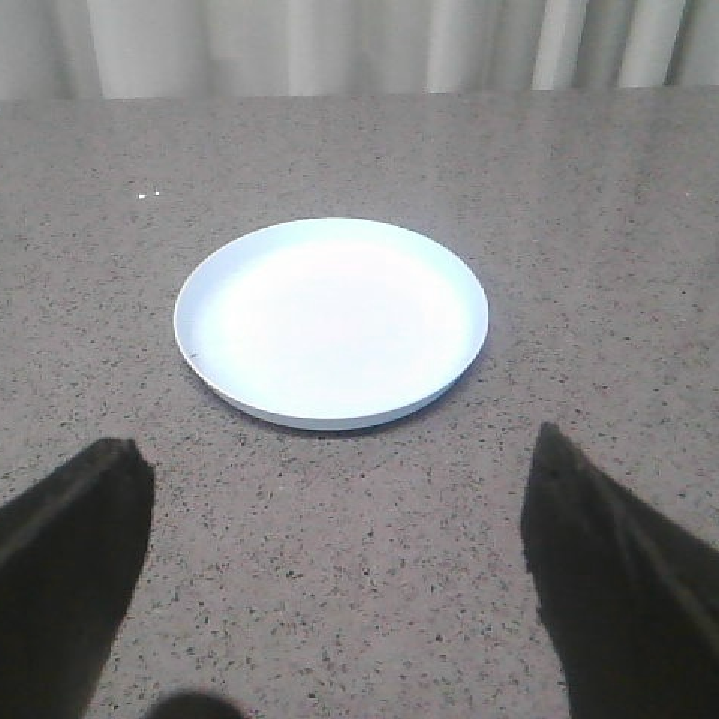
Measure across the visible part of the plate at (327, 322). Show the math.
Physical size ≈ 17.9 cm
Opposite edges: (174, 324), (487, 324)
Size in pixels = 487 - 174 = 313 px
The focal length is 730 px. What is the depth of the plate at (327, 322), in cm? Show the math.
Distance from the camera = focal length * physical size / size in pixels = 730 * 17.9 / 313 = 41.7 cm
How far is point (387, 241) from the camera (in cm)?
49.3
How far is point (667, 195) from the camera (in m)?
0.557
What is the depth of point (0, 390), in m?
0.408
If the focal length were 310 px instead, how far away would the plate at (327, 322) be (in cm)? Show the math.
Distance from the camera = focal length * physical size / size in pixels = 310 * 17.9 / 313 = 17.7 cm
